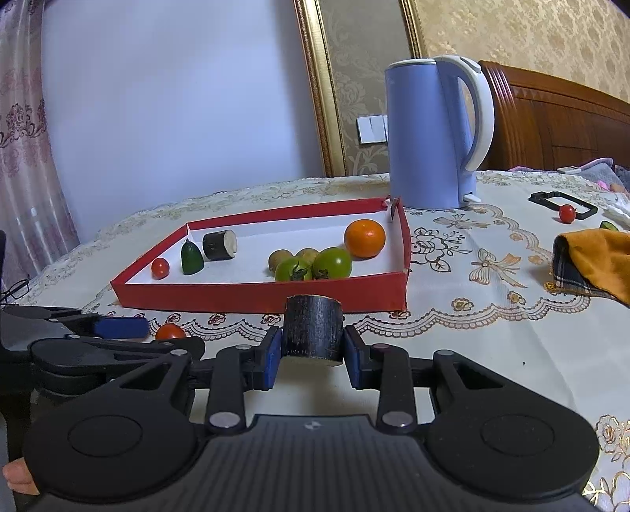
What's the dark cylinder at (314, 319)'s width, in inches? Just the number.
1.0
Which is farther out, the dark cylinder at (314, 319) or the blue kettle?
blue kettle
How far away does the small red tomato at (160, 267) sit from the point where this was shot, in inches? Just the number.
13.5
